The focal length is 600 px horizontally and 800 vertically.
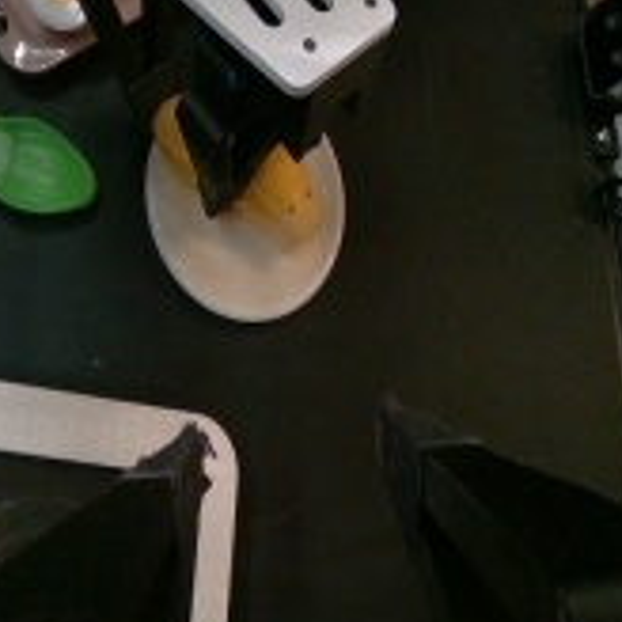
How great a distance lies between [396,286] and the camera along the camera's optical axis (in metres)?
0.364

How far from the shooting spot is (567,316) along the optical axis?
0.390m

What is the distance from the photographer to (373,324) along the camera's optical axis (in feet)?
1.165

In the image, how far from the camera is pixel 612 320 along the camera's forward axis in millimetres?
398

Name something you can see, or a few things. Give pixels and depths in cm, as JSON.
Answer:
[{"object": "white tray", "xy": [24, 430], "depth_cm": 28.4}]

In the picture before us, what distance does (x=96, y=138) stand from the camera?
33.6 cm

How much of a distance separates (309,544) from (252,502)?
36 millimetres

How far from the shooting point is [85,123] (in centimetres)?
33.6

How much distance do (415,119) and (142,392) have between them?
0.705 ft

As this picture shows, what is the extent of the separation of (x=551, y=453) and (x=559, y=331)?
0.059m

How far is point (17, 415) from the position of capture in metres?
0.285

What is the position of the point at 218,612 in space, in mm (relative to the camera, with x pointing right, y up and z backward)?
(-47, -114, -293)

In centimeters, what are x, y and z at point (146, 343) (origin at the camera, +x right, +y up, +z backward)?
(-9.0, -1.3, -32.1)

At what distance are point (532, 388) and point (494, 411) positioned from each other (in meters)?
0.029

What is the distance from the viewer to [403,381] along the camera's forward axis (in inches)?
13.90
